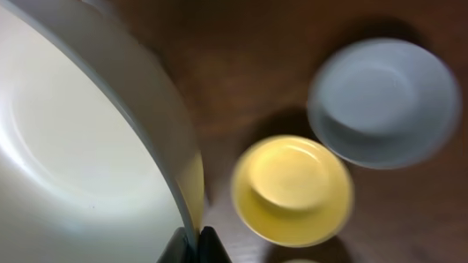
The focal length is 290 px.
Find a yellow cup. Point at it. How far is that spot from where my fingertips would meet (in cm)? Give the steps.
Where the fingertips would meet: at (191, 250), depth ≈ 9.5 cm
Yellow cup: at (292, 181), depth ≈ 34.3 cm
Forward = object depth - fingertip depth = 34.3 - 9.5 = 24.8 cm
Right of the fingertips ≈ 12.0 cm
Down from the fingertips ≈ 0.8 cm
Straight-line distance = √(forward² + right² + down²) = √(24.8² + 12.0² + 0.8²) = 27.6 cm
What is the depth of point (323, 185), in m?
0.33
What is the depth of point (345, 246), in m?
0.33
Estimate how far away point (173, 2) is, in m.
0.37
